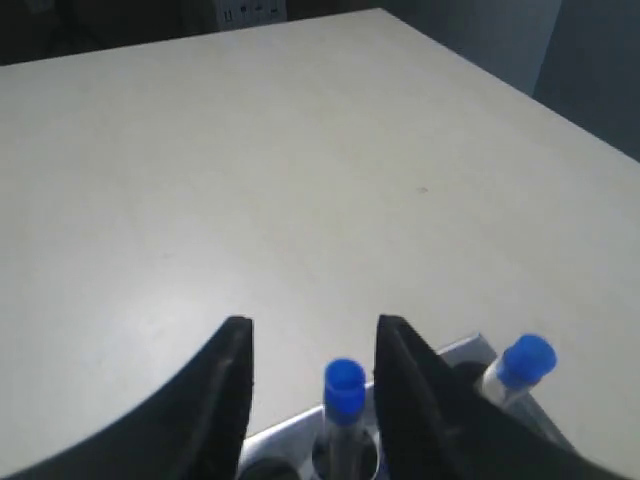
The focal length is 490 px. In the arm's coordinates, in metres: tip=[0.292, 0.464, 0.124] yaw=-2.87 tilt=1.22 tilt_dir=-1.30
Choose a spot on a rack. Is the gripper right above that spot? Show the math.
Rack: pixel (290, 425)
Spot straight below the gripper: (313, 455)
Gap right in the image ≈ -0.008 m
Gap up in the image ≈ 0.009 m
Image right, in the arm's axes = (cos(yaw), sin(yaw)) = (cos(-2.87), sin(-2.87)) = (-0.963, -0.268)
Image up, in the arm's axes = (-sin(yaw), cos(yaw)) = (0.268, -0.963)
Move = gap right × image right + gap up × image up = -0.008 × (-0.963, -0.268) + 0.009 × (0.268, -0.963) = (0.010, -0.007) m
Goal = tip + move = (0.292, 0.464) + (0.010, -0.007) = (0.302, 0.457) m
Length of the move = √(0.010² + (-0.007)²) = 0.012 m
Lined up (within 0.02 m)? 0.012 < 0.02, so yes
